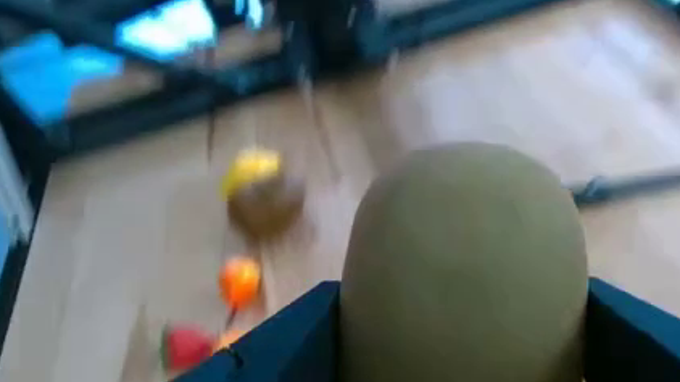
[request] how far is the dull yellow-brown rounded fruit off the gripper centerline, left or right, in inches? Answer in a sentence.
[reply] The off-center distance of the dull yellow-brown rounded fruit from the gripper centerline is 0.1 inches left.
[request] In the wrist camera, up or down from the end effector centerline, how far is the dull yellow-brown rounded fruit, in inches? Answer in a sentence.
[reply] In the tool frame, the up-or-down offset from the tool line to the dull yellow-brown rounded fruit is 0.6 inches up.
